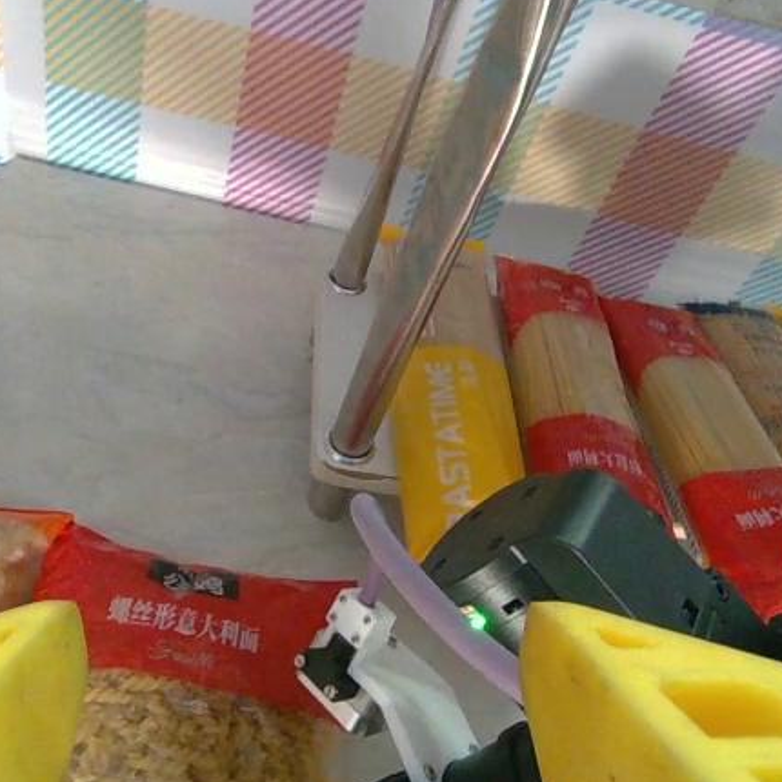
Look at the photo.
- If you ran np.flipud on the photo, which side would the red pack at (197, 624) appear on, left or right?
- left
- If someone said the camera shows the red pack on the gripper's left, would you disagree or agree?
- agree
